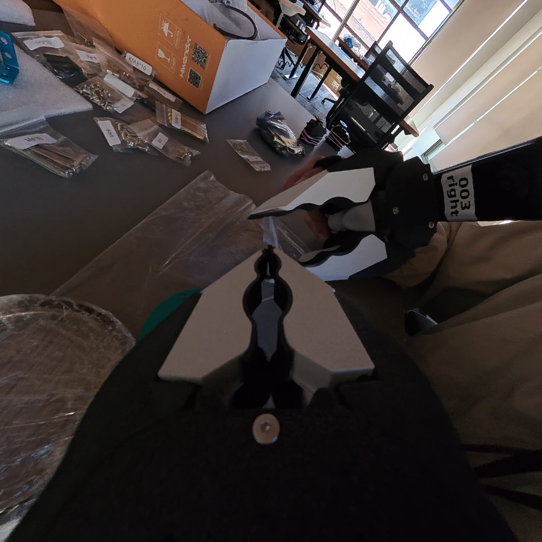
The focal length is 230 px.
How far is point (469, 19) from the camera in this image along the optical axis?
3889 mm

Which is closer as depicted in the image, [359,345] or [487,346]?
[359,345]

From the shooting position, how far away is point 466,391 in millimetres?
255

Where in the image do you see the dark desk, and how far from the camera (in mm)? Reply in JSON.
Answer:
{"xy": [87, 234], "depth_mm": 161}

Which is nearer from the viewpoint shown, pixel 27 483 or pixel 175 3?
pixel 27 483

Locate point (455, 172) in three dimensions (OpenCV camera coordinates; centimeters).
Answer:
(13.8, -7.4, 17.0)

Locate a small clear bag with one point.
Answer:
(271,231)

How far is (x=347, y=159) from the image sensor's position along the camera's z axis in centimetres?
16.5

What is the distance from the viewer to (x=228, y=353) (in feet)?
0.23

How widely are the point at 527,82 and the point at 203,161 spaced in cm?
469.0

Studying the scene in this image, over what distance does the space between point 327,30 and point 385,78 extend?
446.4 cm

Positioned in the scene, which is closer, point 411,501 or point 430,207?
point 411,501

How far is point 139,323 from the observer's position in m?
0.15

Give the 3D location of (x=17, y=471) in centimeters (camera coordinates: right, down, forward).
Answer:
(-10.3, 8.1, 9.2)

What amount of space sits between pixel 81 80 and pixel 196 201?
167mm

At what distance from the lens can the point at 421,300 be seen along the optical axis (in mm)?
373

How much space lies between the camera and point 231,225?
0.782ft

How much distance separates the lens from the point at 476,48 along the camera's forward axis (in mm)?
4050

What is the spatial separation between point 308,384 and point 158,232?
174mm
